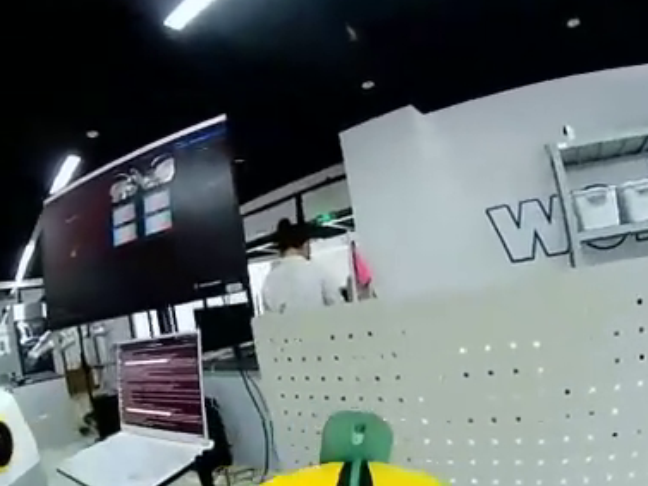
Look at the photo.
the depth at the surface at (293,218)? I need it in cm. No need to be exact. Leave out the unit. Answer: 445
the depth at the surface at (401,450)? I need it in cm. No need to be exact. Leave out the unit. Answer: 36
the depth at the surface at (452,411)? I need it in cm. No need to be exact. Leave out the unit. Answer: 33
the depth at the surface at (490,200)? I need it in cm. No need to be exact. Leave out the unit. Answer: 260
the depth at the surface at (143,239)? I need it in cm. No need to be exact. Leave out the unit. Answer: 68
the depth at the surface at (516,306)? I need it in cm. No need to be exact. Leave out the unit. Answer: 30
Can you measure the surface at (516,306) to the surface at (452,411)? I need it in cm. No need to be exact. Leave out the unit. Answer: 13
